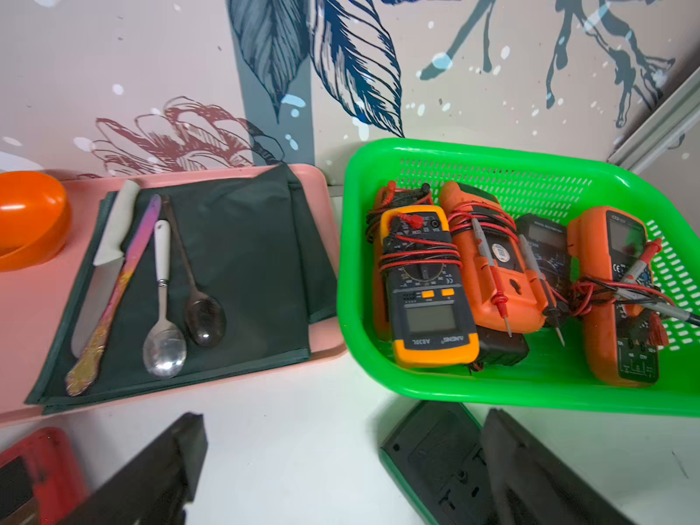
### From the wrist camera's view, which side of the yellow-cased multimeter faces away from the gripper: left or right?
right

### In which direction, left or right, would the pink tray at (15, 347) travel across the frame if it were taken away from the middle?
left

